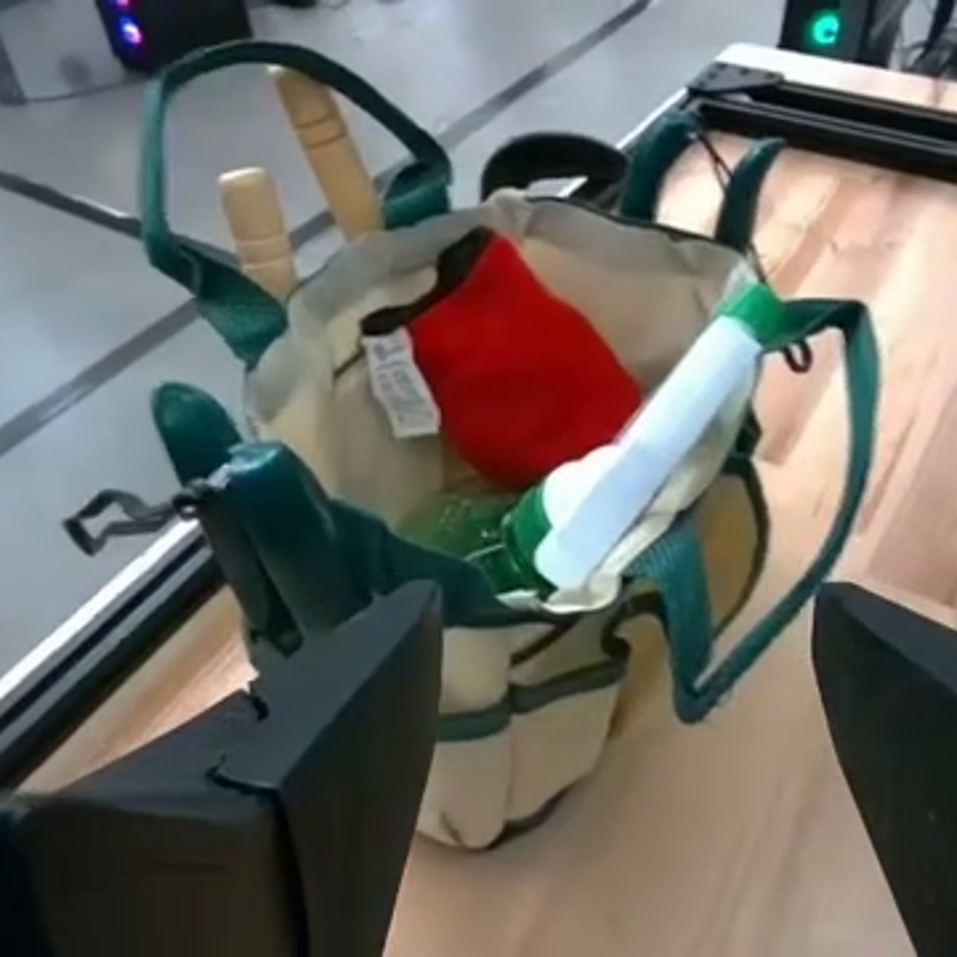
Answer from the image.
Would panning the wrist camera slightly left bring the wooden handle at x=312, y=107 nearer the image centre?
Yes
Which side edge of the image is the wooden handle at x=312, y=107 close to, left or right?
Left
